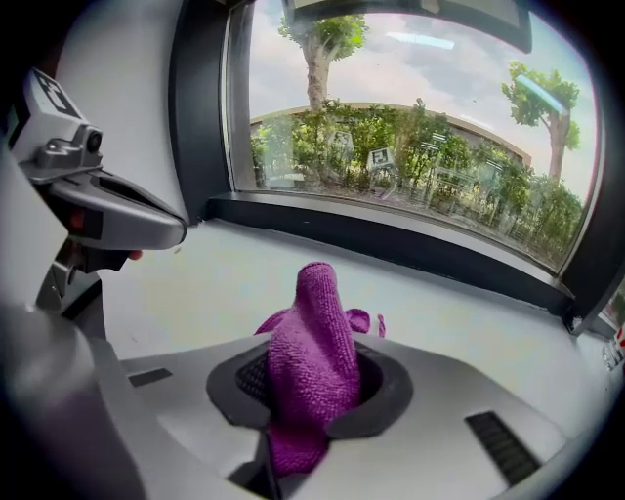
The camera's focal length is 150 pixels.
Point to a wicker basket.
I don't see a wicker basket.
How far is the spot at column 191, row 159 from me, looking through this camera? Tell me briefly.
Roughly 23.0 cm.
